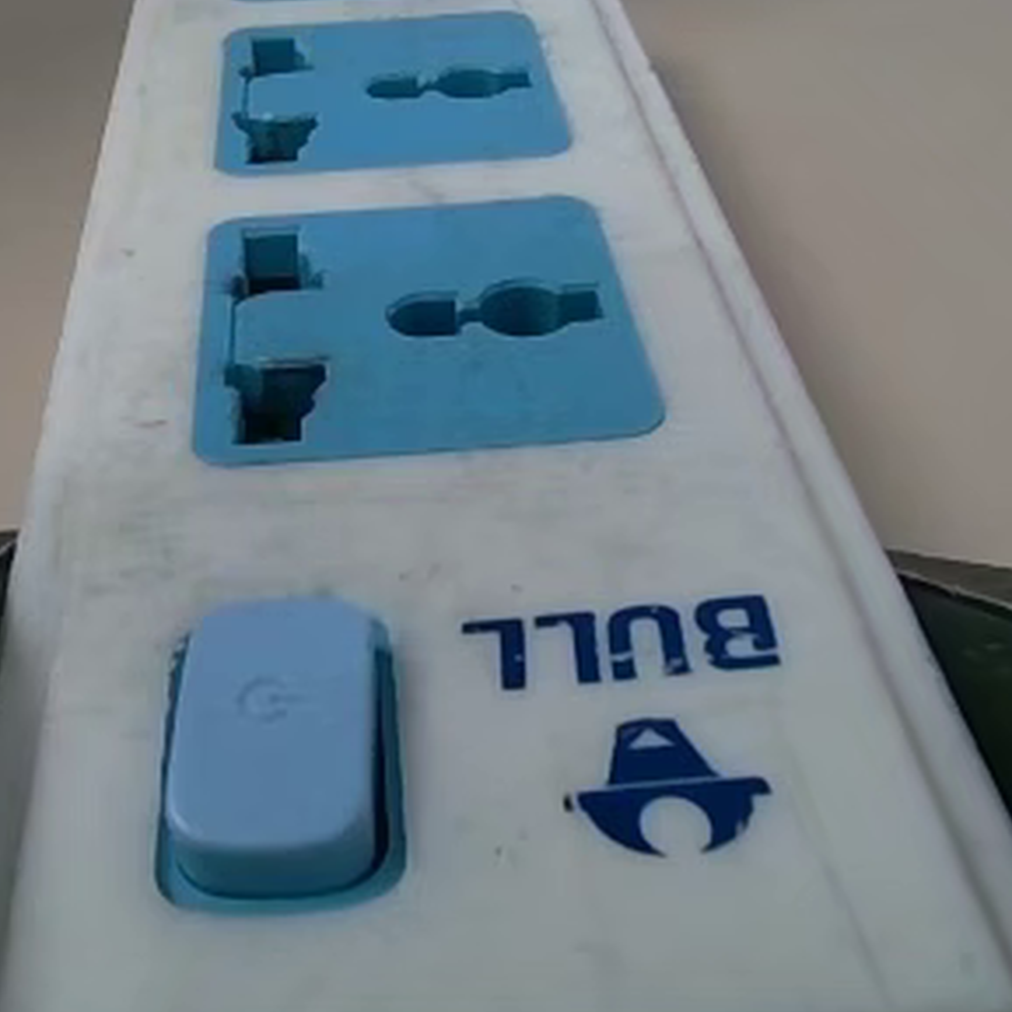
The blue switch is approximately 1.1 cm in width.
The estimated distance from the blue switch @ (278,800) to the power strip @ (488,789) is 1.1 cm.
